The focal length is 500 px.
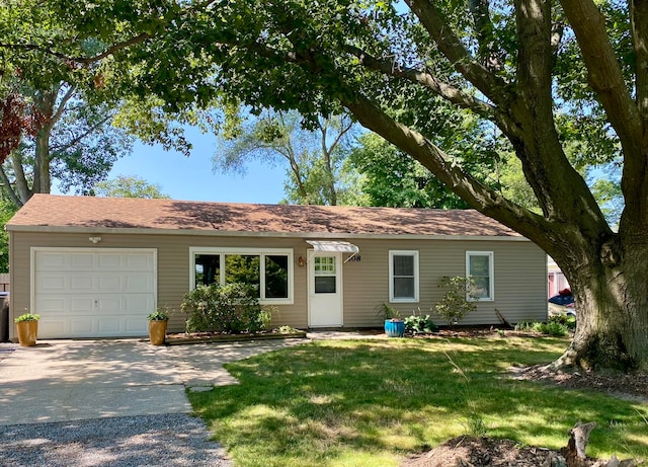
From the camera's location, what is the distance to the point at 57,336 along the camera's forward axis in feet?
36.5

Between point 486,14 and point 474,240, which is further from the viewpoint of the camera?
point 474,240

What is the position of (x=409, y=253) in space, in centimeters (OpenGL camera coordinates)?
(234, -56, -1363)

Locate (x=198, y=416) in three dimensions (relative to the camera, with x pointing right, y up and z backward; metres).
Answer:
(-1.32, -1.94, -5.27)

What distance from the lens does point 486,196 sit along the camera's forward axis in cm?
729

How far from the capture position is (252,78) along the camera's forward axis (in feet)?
28.0

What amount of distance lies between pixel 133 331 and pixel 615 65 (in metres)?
10.8

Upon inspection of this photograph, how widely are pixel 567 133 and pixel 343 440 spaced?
9.11 metres

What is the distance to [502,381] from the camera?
6852 millimetres

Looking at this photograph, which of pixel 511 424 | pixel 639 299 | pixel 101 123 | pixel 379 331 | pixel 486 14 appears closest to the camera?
pixel 511 424

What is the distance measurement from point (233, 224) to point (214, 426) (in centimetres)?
823

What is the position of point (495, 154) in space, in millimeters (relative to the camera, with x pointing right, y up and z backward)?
(3124, 1438, -9055)

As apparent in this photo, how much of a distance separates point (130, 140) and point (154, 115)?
1385 centimetres

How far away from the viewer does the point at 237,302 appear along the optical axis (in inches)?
459

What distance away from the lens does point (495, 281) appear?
14.3 metres

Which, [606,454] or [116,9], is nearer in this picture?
[606,454]

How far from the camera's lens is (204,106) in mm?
8164

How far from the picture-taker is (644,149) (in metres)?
6.51

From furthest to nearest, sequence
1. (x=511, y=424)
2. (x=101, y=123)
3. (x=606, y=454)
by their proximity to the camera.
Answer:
1. (x=101, y=123)
2. (x=511, y=424)
3. (x=606, y=454)

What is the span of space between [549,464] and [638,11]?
6.59m

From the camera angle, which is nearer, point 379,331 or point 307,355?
point 307,355

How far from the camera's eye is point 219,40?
7.37m

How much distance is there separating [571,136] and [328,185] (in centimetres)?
2134
